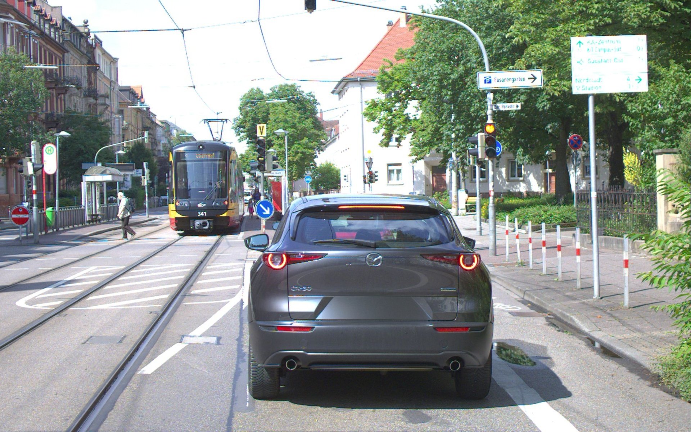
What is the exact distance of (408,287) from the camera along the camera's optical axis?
8.44m

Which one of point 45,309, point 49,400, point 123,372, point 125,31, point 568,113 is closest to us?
point 49,400

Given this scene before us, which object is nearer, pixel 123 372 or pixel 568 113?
pixel 123 372

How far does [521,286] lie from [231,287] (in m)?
4.71

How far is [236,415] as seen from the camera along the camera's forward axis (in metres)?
8.61

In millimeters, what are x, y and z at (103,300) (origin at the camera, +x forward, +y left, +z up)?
(17880, 3475, -1279)

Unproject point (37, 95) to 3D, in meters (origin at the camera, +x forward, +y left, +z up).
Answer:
(71.47, 17.74, 6.67)

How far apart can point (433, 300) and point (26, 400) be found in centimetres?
313

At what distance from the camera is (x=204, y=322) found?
14626 millimetres

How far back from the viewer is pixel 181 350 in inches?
472

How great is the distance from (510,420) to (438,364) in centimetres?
63

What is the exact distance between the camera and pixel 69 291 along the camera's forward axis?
19.5 meters

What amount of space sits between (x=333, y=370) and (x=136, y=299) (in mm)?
9796

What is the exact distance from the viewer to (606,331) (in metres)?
14.0

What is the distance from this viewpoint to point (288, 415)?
8.56m

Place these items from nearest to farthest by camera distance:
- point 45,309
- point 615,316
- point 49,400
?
point 49,400 → point 615,316 → point 45,309

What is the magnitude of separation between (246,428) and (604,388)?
3351 millimetres

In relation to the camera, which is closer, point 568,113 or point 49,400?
point 49,400

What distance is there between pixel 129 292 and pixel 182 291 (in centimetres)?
82

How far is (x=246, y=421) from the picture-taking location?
8.35m

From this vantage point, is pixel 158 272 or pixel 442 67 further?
pixel 442 67

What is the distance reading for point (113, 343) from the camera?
12.5 metres

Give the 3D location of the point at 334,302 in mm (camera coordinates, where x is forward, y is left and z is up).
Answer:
(8531, 57, -625)
